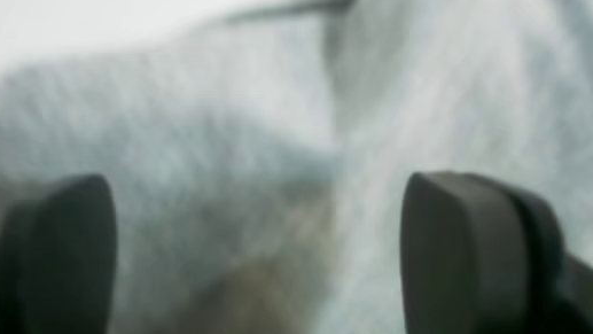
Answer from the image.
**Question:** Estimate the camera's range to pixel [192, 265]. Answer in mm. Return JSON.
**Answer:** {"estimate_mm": 148}

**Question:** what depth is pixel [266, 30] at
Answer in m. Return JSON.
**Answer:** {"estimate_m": 0.164}

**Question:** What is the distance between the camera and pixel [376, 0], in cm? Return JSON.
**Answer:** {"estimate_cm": 18.0}

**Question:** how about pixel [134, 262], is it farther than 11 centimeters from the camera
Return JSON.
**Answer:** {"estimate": true}

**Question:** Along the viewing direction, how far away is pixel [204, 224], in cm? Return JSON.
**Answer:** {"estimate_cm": 15.0}

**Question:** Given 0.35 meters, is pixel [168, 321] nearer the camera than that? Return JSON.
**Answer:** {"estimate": true}

